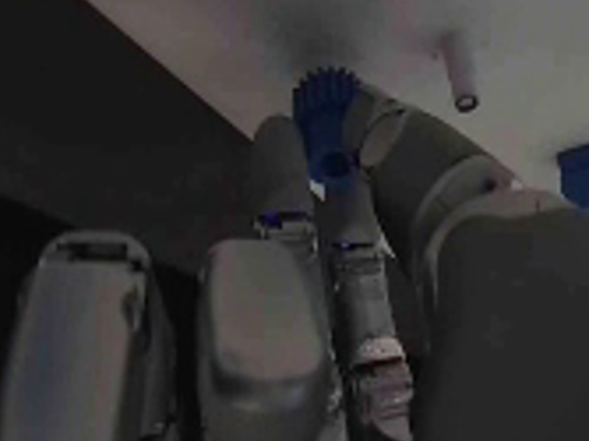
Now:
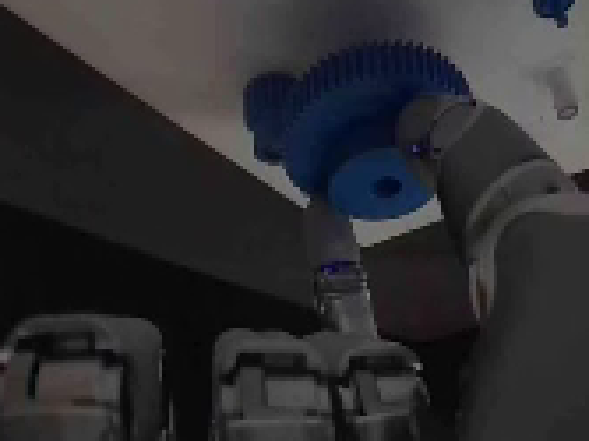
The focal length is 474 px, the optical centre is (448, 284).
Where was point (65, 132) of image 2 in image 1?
[64, 105]
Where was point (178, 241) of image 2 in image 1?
[192, 247]
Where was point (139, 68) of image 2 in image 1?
[161, 20]
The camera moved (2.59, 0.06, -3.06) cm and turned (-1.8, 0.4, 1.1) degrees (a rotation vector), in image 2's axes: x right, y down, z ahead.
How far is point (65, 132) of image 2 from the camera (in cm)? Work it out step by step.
Same point in image 1: (64, 105)
Lens distortion: too large to triangulate
Estimated depth ≈ 14.5 cm
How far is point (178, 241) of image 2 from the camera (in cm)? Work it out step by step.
Same point in image 1: (192, 247)
Lens distortion: too large to triangulate
Estimated depth ≈ 25.6 cm
